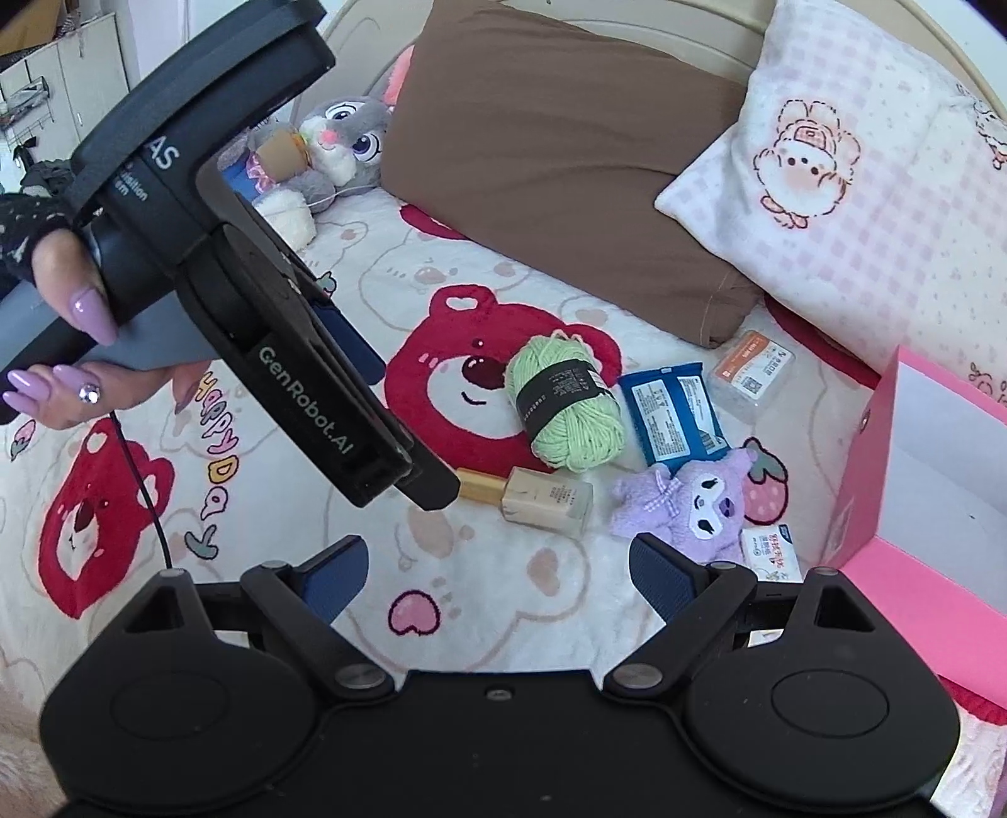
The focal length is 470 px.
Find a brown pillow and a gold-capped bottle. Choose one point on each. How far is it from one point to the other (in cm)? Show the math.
Brown pillow: pixel (548, 164), depth ≈ 49.3 cm
Gold-capped bottle: pixel (535, 498), depth ≈ 34.2 cm
Difference across the image ≈ 37.3 cm
Depth difference = 49.3 − 34.2 = 15.1 cm
Distance = √(difference across the image² + depth difference²) = √(37.3² + 15.1²) = 40.2 cm
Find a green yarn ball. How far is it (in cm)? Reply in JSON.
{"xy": [567, 400], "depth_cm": 34.3}
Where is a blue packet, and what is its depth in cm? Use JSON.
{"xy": [671, 413], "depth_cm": 37.8}
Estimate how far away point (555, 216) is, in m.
0.503
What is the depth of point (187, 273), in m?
0.098
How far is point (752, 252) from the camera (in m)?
0.377
